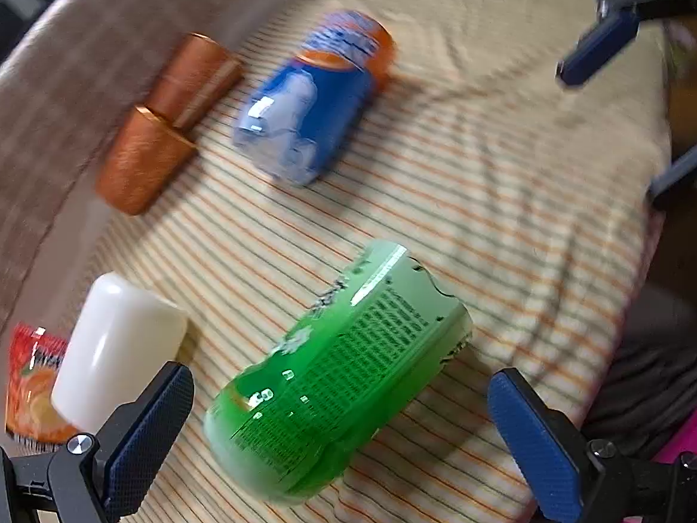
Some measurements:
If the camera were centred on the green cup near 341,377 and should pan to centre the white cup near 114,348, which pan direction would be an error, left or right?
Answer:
right
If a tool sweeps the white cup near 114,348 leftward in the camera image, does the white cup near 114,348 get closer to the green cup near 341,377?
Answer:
no
